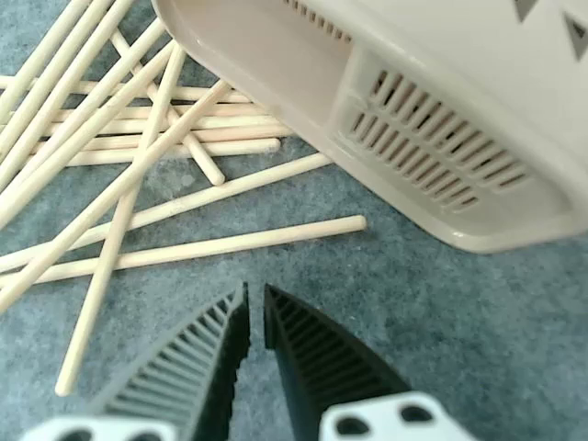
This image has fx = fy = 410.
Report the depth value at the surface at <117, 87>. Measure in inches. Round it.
roughly 7 inches
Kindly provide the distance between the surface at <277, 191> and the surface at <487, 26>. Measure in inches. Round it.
roughly 4 inches
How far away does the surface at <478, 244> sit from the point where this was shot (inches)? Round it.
roughly 6 inches
